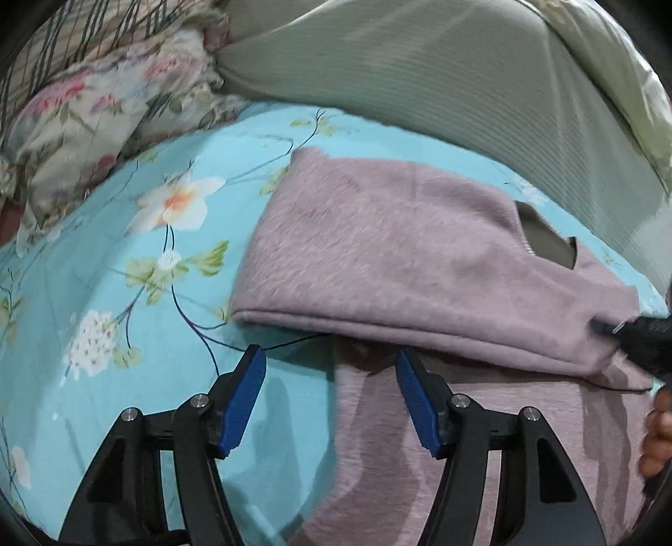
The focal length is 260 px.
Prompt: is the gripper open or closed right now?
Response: it's open

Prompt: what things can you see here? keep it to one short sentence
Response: there's a folded mauve garment on a blue floral sheet, with a floral cloth, some pale green fabric, black gripper fingers with blue pads, and part of a hand at the right edge.

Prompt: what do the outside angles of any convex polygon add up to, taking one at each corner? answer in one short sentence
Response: they always add up to 360 degrees.

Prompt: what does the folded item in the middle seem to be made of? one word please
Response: fabric

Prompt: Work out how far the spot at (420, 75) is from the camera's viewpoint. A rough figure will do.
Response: The camera is 297 millimeters from the spot at (420, 75).

